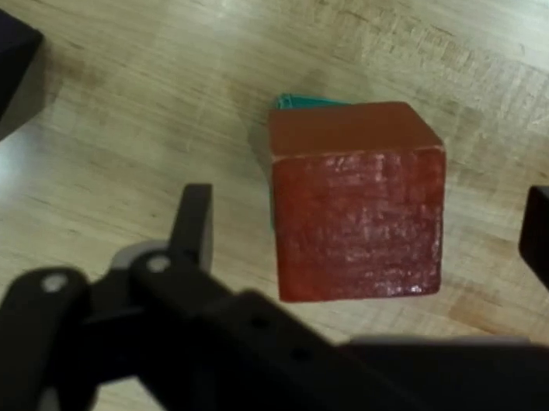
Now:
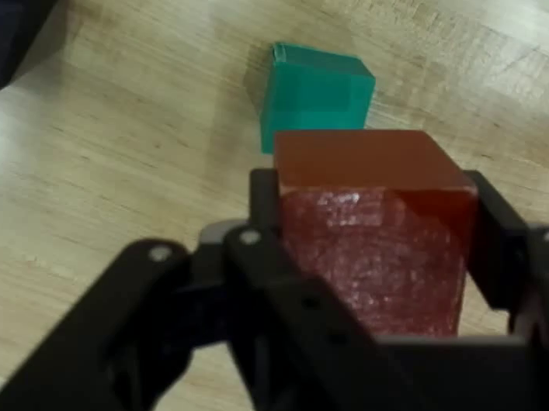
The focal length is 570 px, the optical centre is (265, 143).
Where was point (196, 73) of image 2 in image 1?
[194, 132]
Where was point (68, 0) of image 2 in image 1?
[45, 58]
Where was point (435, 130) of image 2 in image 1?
[471, 183]
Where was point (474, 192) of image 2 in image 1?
on the gripper
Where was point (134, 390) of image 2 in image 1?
on the gripper
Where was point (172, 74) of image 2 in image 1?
[167, 134]
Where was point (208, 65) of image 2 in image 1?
[207, 123]
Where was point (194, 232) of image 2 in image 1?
hidden
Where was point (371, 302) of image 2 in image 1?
moved
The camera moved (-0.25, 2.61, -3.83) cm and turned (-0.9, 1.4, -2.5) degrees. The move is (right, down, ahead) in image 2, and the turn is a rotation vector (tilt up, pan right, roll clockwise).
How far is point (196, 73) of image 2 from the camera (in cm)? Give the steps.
Match in image 1: (194, 132)
Lens distortion: small
Corrected for the turn = (194, 132) rotated by (0.9, -1.4, 2.5) degrees = (181, 120)
Disparity in y = 120 − 73 = 47 px
Pixels from centre = 120 − 143 = -23 px
Depth = (focal length × move down − pixels from centre × move ahead) ÷ disparity = (570 × 2.61 − (-23) × (-3.83)) ÷ 47 = (1487.7 − 88.09) ÷ 47 = 1399.61 ÷ 47 = 29.8 cm
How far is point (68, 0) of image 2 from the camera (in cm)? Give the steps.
Match in image 1: (45, 58)
Lens distortion: small
Corrected for the turn = (45, 58) rotated by (0.9, -1.4, 2.5) degrees = (32, 38)
Disparity in y = 38 − 0 = 38 px
Pixels from centre = 38 − 143 = -105 px
Depth = (focal length × move down − pixels from centre × move ahead) ÷ disparity = (570 × 2.61 − (-105) × (-3.83)) ÷ 38 = (1487.7 − 402.15) ÷ 38 = 1085.55 ÷ 38 = 28.6 cm
